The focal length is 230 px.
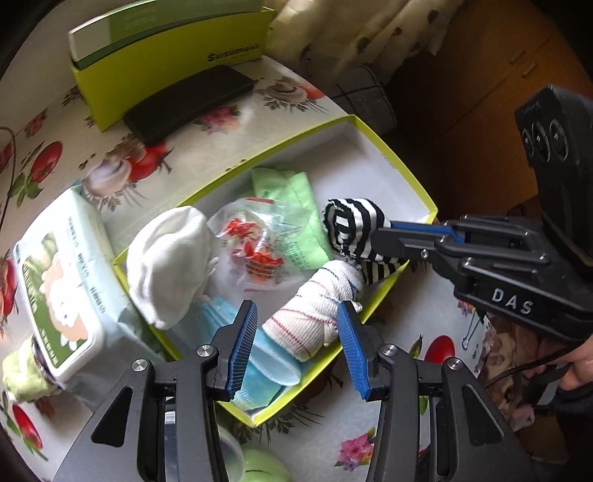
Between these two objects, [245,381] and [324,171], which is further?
[324,171]

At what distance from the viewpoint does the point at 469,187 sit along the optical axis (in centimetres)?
69.6

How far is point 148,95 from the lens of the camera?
19.1cm

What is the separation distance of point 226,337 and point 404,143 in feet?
3.262

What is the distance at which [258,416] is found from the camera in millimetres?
129

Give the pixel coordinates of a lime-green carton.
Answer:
[167, 48]

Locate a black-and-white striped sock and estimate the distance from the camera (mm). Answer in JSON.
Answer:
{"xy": [353, 230], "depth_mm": 145}

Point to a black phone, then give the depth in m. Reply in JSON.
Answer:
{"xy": [189, 103], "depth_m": 0.204}

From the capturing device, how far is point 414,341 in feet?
0.694

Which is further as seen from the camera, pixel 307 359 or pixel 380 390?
pixel 307 359

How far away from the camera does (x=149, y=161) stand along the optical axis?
18.3 centimetres

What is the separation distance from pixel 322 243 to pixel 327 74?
1.204ft

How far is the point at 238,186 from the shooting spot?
18.2cm

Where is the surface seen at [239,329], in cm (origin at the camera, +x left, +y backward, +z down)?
(2.4, -9.4, 3.6)

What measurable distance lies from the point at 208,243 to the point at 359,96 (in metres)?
0.621

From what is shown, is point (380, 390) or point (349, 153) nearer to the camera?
point (380, 390)

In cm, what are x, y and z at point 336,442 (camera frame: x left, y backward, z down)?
(-4.0, -16.0, 18.8)

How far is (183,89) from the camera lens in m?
0.208

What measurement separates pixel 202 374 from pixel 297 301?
0.090 meters

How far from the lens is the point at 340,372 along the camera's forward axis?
182mm

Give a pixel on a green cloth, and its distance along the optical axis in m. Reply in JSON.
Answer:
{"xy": [297, 211], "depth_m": 0.168}
